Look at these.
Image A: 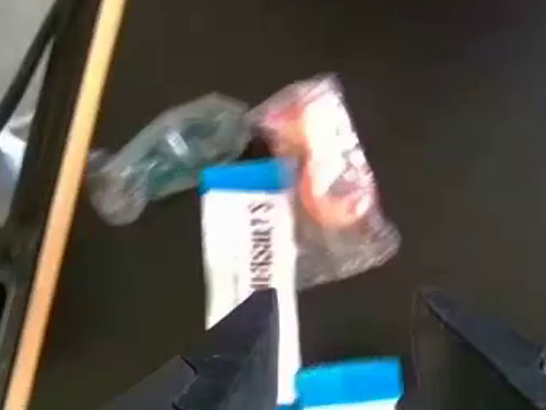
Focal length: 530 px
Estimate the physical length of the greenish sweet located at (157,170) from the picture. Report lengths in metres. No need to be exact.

Approximately 0.07 metres.

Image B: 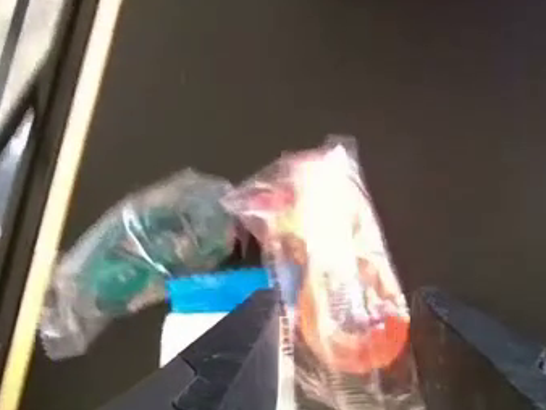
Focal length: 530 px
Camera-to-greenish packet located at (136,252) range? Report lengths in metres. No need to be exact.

About 0.14 metres.

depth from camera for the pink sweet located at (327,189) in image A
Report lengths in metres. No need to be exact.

The depth is 0.18 metres.

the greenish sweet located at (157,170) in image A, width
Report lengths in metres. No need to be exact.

0.03 metres or so.

